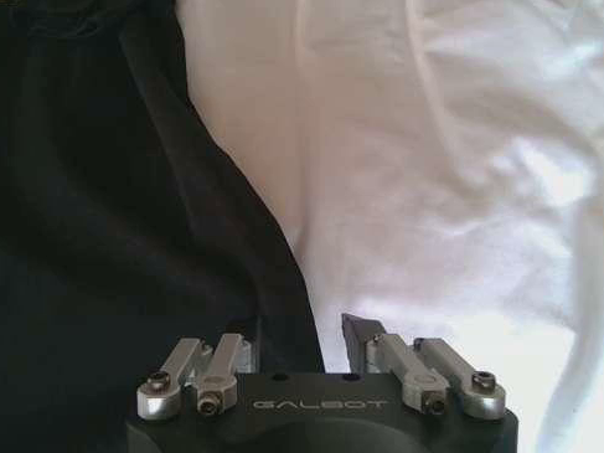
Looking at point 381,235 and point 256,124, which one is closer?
point 381,235

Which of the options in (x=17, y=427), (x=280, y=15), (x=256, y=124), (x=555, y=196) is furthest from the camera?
(x=280, y=15)

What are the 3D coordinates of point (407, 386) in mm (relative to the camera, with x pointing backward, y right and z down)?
(-124, 26, 40)

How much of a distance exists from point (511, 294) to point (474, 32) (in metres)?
0.161

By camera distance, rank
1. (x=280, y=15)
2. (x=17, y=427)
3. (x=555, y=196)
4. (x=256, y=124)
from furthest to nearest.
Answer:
1. (x=280, y=15)
2. (x=256, y=124)
3. (x=555, y=196)
4. (x=17, y=427)

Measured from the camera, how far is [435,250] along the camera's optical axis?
0.252 m

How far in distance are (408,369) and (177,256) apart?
14.9 cm

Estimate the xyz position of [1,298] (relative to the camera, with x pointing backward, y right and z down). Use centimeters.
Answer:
(-24.3, -15.5, 3.7)

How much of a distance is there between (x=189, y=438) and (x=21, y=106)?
0.281 meters

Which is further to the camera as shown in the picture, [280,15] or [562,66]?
[280,15]

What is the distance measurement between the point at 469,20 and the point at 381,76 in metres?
0.066

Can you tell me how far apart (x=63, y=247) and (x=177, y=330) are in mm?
80

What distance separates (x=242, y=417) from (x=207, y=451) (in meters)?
0.014

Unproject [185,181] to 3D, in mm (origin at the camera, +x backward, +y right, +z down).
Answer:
(-264, -64, -24)

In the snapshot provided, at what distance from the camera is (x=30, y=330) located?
0.238m

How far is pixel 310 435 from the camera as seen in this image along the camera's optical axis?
0.106m

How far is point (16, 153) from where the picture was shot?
28.5cm

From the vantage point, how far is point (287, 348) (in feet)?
0.747

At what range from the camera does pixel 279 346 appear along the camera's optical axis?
227mm

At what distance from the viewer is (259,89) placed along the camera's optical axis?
0.973ft

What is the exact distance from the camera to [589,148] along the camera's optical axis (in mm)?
258

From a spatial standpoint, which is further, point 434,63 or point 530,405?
point 434,63

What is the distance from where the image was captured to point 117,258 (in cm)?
25.2
